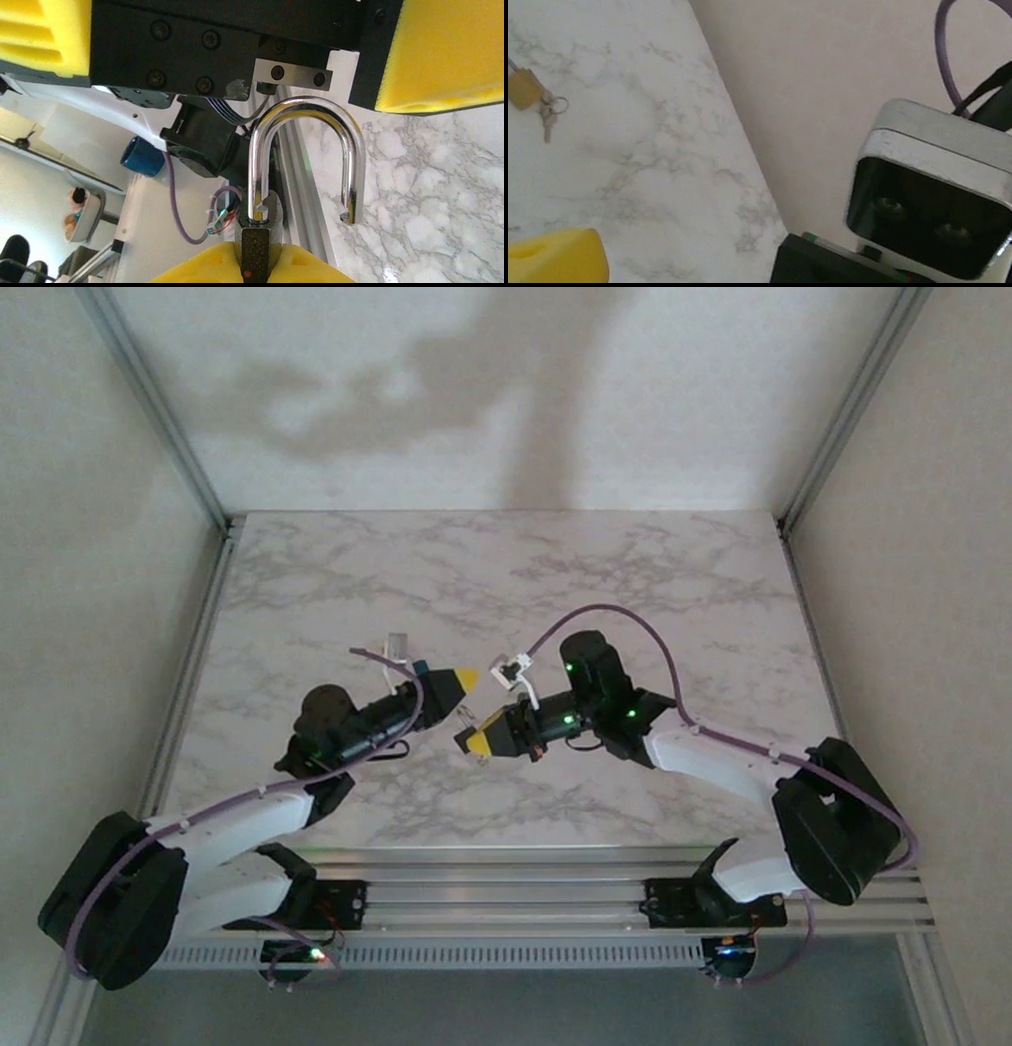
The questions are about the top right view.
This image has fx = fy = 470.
[request] Tell me the gap between the fingertips and the brass padlock near (516, 85).
[reply] 32.3 cm.
